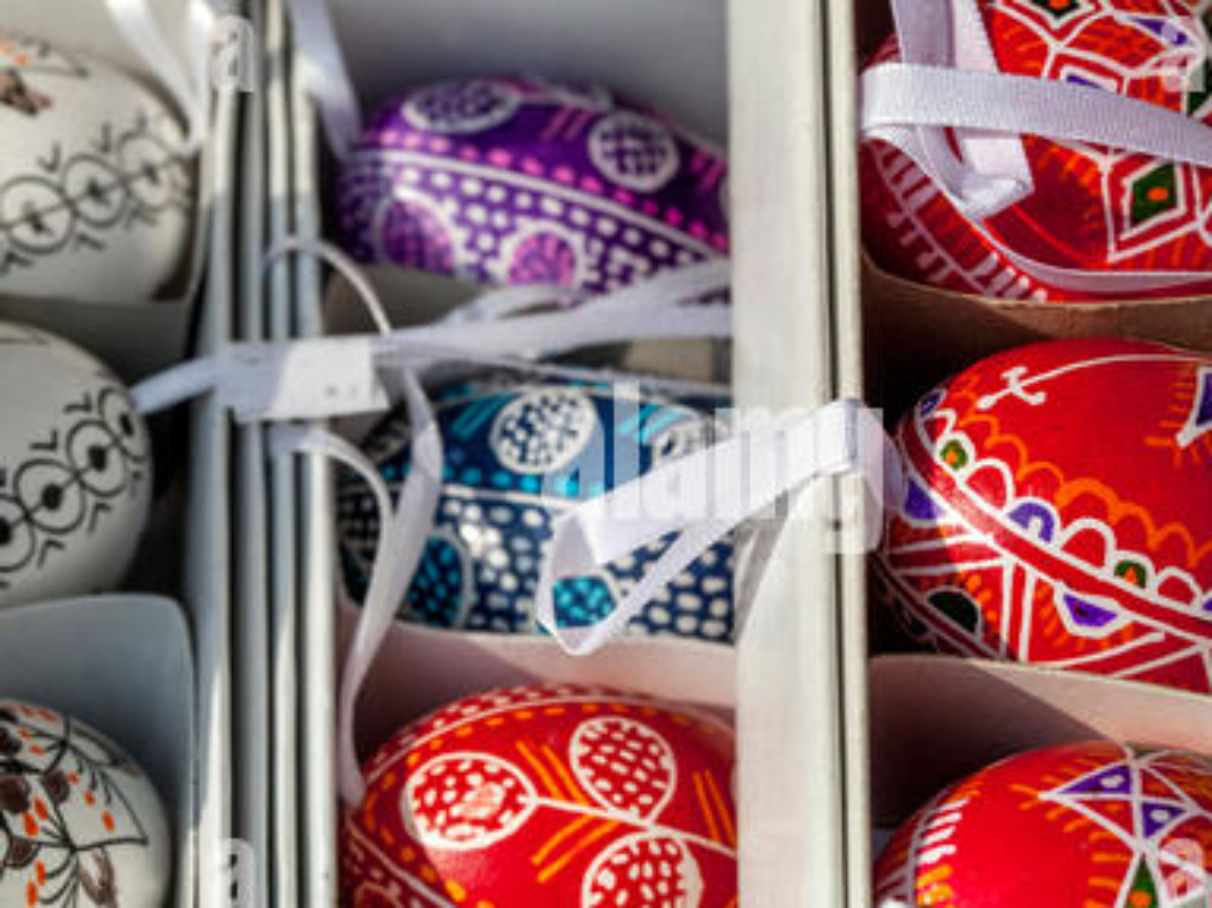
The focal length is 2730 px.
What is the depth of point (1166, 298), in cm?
29.9
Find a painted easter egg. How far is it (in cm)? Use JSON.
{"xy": [1143, 529], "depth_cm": 28.0}
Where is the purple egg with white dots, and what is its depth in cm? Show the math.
Location: (530, 188)
Edge pixels: (337, 178), (726, 197)
Size in the image = sqrt((726 - 337)**2 + (197 - 178)**2) = 389 px
True size ~ 4.9 cm
Distance from the camera = focal length * true size / size in the image = 2730 * 4.9 / 389 = 34.4 cm
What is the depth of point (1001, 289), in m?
0.303
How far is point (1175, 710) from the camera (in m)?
0.282
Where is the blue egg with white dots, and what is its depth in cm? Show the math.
Location: (526, 498)
Edge pixels: (340, 501), (729, 539)
Size in the image = sqrt((729 - 340)**2 + (539 - 501)**2) = 391 px
True size ~ 4.7 cm
Distance from the camera = focal length * true size / size in the image = 2730 * 4.7 / 391 = 32.8 cm
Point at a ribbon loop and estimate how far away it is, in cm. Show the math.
Location: (707, 507)
Edge pixels: (536, 593), (878, 422)
Size in the image = sqrt((878 - 536)**2 + (593 - 422)**2) = 382 px
True size ~ 4.0 cm
Distance from the camera = focal length * true size / size in the image = 2730 * 4.0 / 382 = 28.6 cm
